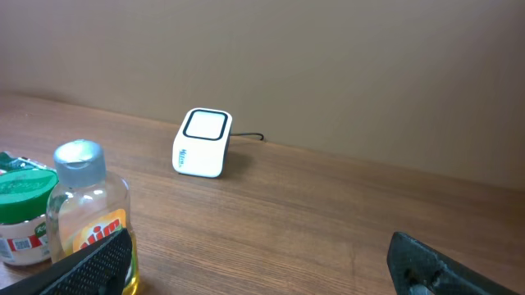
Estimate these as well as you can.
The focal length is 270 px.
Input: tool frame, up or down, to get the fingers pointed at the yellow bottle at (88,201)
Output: Down
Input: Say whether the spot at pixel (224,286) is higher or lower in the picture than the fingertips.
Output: Lower
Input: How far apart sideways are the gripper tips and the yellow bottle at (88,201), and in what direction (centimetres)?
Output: Left 12.8 centimetres
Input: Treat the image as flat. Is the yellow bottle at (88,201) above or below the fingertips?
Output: Above
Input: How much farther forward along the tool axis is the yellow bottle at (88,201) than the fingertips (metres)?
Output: 0.089 metres
